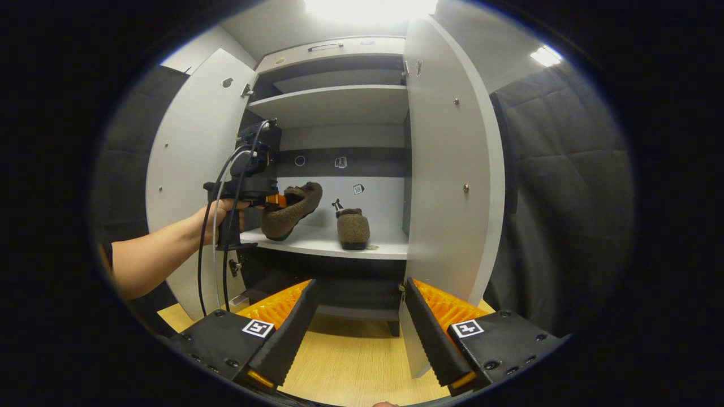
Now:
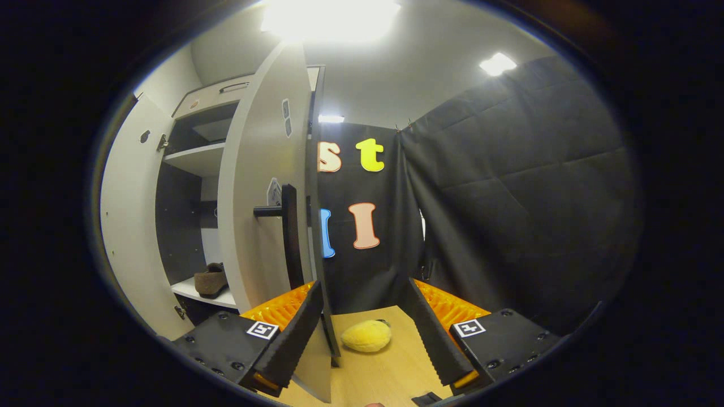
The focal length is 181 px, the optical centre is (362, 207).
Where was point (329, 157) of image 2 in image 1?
hidden
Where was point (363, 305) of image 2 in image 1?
hidden
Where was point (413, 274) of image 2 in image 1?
hidden
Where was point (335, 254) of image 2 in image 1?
hidden
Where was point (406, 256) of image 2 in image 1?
hidden
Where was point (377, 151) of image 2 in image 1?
hidden
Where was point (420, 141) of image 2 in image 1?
hidden
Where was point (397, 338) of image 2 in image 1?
hidden
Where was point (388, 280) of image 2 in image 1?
hidden
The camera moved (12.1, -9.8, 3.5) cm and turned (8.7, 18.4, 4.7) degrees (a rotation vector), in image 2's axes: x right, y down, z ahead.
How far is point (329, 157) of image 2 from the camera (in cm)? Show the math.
In image 1: hidden, so can't triangulate
Depth ≈ 114.8 cm
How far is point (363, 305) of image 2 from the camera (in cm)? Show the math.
In image 1: hidden, so can't triangulate
Depth ≈ 104.8 cm
